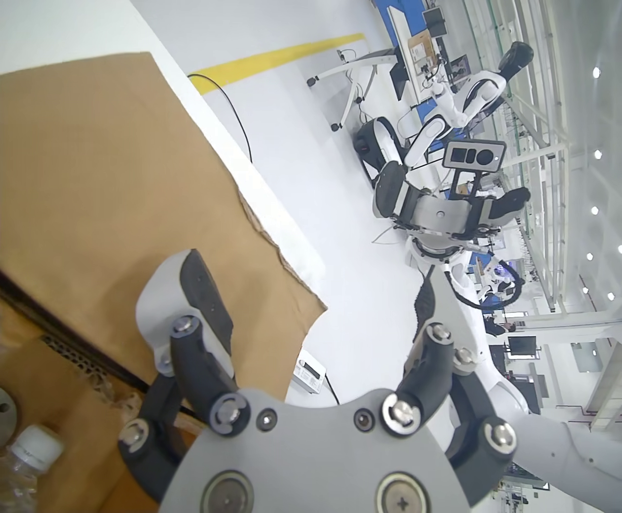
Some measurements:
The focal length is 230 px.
What's the distance to pixel (292, 196) from the camera position? Tell me briefly.
1.43 m.
In this picture, how far from the camera is pixel (484, 35)? Tell me briefly.
Around 5.02 m.
Is it pixel (284, 46) or pixel (357, 144) that's farther from the camera? Tell me briefly.
Pixel (357, 144), I'd say.
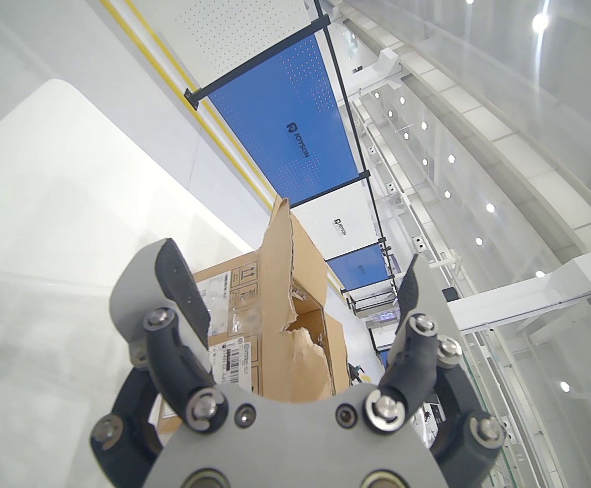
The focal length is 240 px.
What's the distance to pixel (295, 74) from the camera position? Tell me briefly.
1.86 m.
In this picture, how far from the camera is pixel (235, 211)? Tell me briefly.
Around 2.03 m.
Is it pixel (375, 155) or pixel (202, 91) that's farther from the camera? Tell me briefly.
Pixel (375, 155), I'd say.
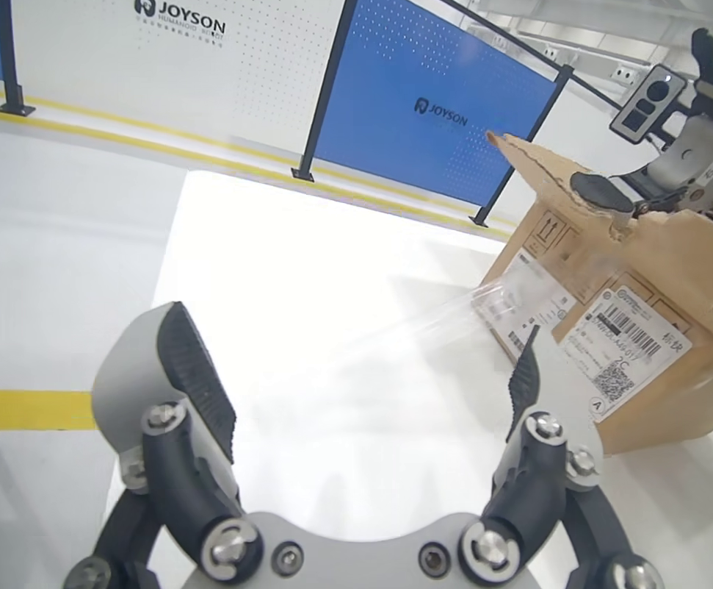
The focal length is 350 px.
What's the distance to pixel (565, 284) from the camera position? Tell me briefly.
0.35 m.
In this picture, how far from the camera is pixel (617, 347)? Tell me briefly.
Around 0.30 m.
Is it pixel (180, 459) or pixel (251, 84) that's farther from the camera? Tell me briefly.
Pixel (251, 84), I'd say.
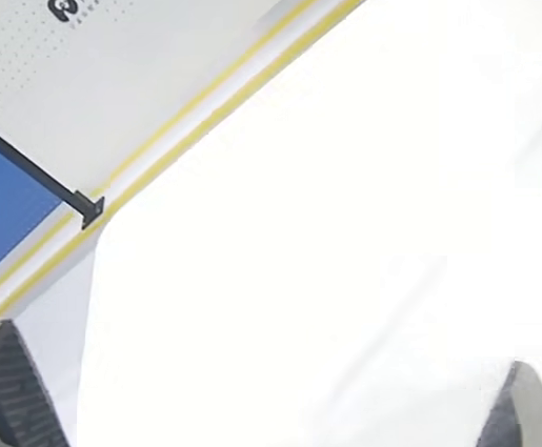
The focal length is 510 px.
What's the distance to pixel (520, 269) from the camera position? Tell me briefly.
0.18 m.
In this picture, how far from the camera is pixel (138, 153)? Tell me briefly.
Around 2.26 m.
Is it pixel (155, 439) or pixel (114, 37) that's farther from the camera? Tell me briefly.
Pixel (114, 37), I'd say.
